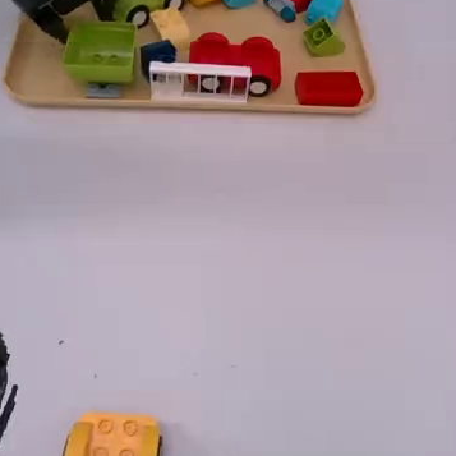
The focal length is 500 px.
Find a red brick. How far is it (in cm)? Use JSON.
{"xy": [327, 87], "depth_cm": 51.1}
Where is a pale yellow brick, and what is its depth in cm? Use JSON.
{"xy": [170, 26], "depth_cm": 53.8}
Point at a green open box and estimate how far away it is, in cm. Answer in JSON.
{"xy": [98, 53], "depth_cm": 49.7}
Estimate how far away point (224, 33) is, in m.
0.57
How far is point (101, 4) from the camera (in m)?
0.51
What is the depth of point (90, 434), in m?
0.31
